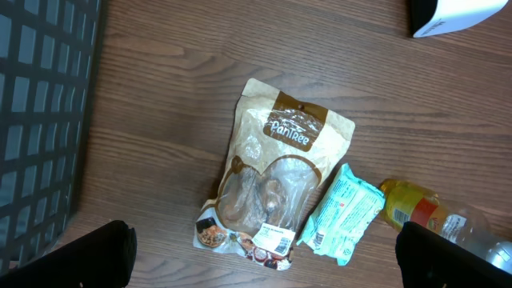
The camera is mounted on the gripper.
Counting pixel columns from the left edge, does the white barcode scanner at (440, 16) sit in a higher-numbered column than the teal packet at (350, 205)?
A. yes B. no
A
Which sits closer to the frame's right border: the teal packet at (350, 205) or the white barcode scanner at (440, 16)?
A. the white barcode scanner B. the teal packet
A
